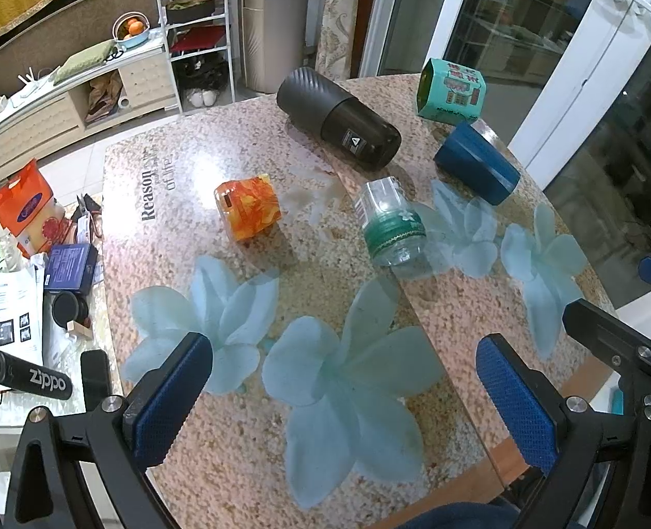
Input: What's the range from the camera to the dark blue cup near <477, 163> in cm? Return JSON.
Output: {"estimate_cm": 37.5}
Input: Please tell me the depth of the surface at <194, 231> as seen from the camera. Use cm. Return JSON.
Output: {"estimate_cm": 35.9}
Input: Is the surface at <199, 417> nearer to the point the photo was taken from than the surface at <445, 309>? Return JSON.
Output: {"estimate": true}
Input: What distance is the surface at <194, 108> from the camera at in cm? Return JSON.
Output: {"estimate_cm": 150.8}
